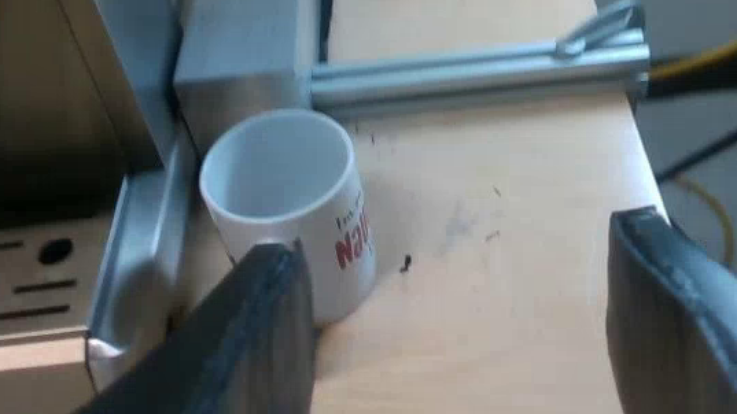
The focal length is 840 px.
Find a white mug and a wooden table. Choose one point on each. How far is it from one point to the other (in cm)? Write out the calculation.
White mug: pixel (287, 199), depth ~ 50.6 cm
Wooden table: pixel (504, 169), depth ~ 55.8 cm
Offset in the image plane ~ 13.6 cm
Depth offset = 55.8 - 50.6 = 5.2 cm
Distance = sqrt(offset in the image plane**2 + depth offset**2) = sqrt(13.6**2 + 5.2**2) = 14.6 cm
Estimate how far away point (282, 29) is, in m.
0.557
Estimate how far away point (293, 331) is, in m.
0.115
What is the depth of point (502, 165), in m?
0.560
